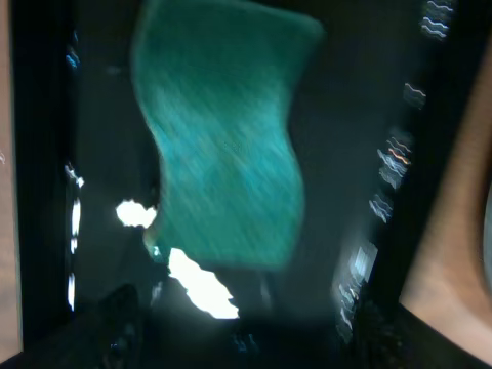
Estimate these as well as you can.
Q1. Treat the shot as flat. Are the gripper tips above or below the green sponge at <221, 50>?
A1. below

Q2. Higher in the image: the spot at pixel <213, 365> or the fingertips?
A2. the fingertips

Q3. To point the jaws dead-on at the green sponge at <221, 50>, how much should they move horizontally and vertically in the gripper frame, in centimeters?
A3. left by 1.0, up by 6.2

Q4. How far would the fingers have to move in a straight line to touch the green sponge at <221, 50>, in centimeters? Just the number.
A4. 9.6

